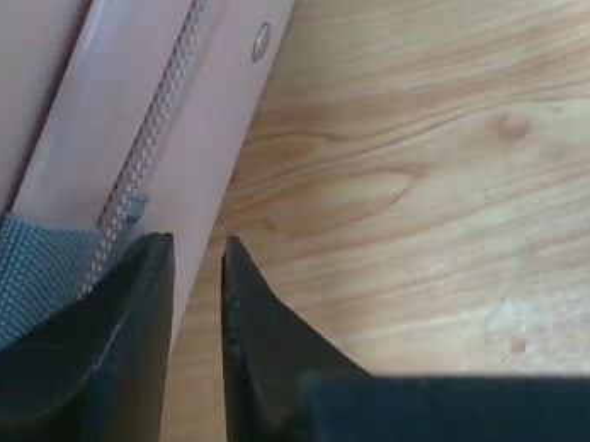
Question: Which is more close to camera, the point at (x=415, y=4) or the point at (x=33, y=368)? Reply in plain English.
Answer: Closer: the point at (x=33, y=368)

Question: closer to camera: the point at (x=385, y=34) or the point at (x=257, y=300)? Reply in plain English.
Answer: the point at (x=257, y=300)

Question: How far does the point at (x=363, y=237) lie from the point of view of this shot? No need to be exact. Reply in plain English.
Answer: 22 centimeters.

Question: Judge whether the point at (x=424, y=332) lies more than 50 centimeters away from the camera.
Answer: nope

Question: Please estimate how far the point at (x=415, y=4) lies from the point at (x=466, y=123). No need to be exact. Reply in plain English.
Answer: Approximately 4 centimeters.

Question: How far do you reckon the point at (x=424, y=332) is from the point at (x=385, y=34)? No need to be exact. Reply in plain English.
Answer: Roughly 9 centimeters in a straight line.

